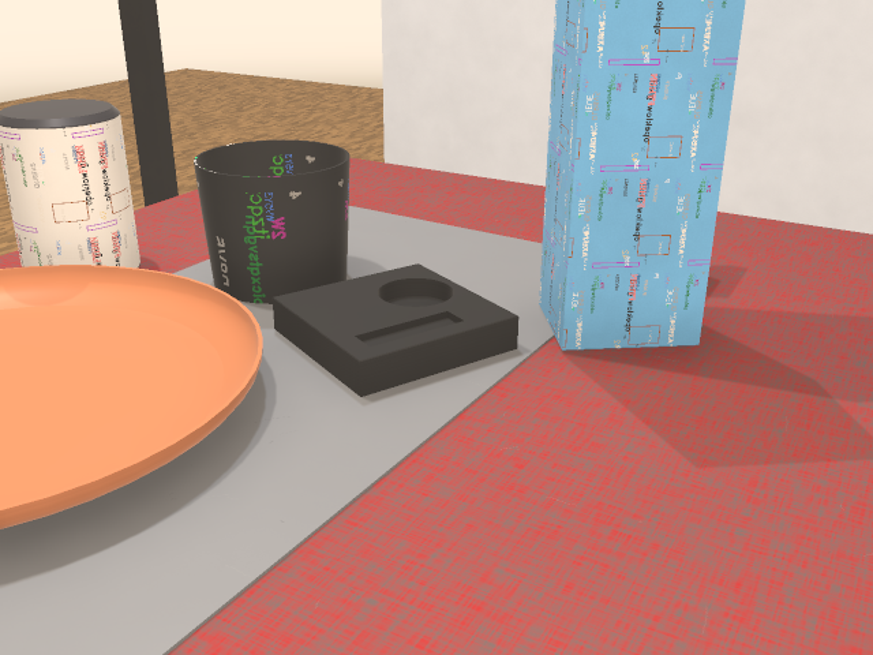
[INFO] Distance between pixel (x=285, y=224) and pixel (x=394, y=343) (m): 0.12 m
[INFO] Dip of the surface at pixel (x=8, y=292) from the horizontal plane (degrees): 35 degrees
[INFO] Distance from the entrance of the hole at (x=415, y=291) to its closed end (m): 0.01 m
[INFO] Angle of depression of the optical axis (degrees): 24 degrees
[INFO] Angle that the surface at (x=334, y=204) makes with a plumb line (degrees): 3 degrees
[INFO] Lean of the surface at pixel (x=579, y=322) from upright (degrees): 0 degrees
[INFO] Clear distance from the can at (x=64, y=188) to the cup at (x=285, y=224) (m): 0.05 m
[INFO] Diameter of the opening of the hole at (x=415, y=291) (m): 0.04 m
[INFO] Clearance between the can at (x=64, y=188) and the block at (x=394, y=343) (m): 0.13 m
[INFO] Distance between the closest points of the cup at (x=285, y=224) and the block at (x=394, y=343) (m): 0.03 m
